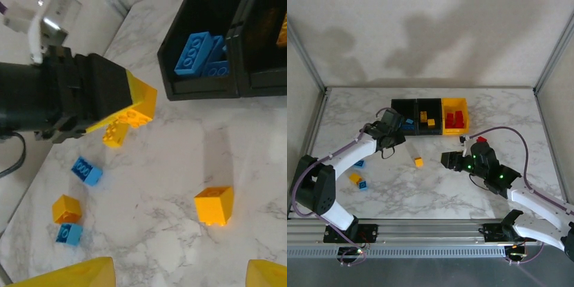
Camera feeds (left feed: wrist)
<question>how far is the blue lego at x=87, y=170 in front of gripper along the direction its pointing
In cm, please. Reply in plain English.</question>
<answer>The blue lego at x=87, y=170: 34.2 centimetres.</answer>
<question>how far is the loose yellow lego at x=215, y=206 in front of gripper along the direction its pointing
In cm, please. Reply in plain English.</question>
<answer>The loose yellow lego at x=215, y=206: 16.6 centimetres.</answer>
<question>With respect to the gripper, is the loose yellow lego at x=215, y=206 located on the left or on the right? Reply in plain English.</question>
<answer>Pretty sure it's right.</answer>
